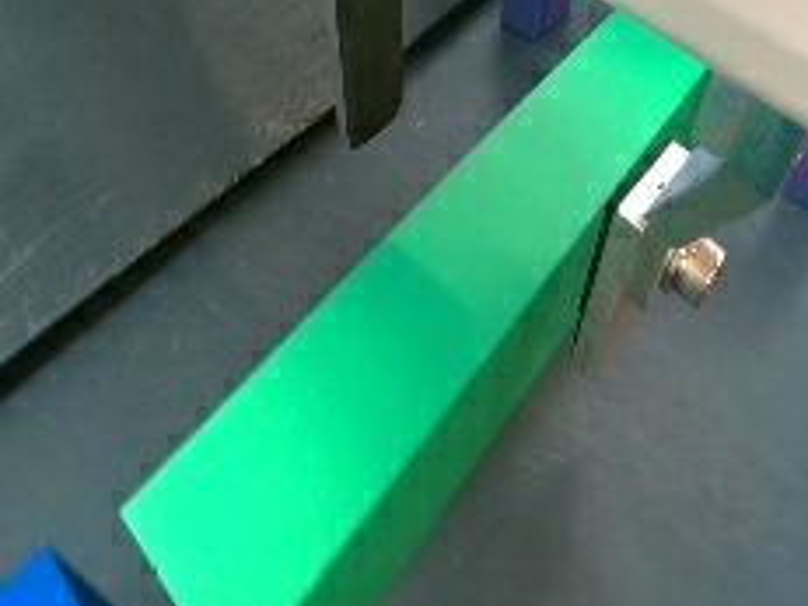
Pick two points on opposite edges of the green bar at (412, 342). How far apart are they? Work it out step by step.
Actual size ≈ 5.4 cm
Edge pixels: (337, 287), (509, 413)
Apparent size = √((509 - 337)² + (413 - 287)²) = 213 px
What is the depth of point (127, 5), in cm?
17.3
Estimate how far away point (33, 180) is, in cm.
15.9
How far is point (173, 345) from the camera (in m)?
0.169
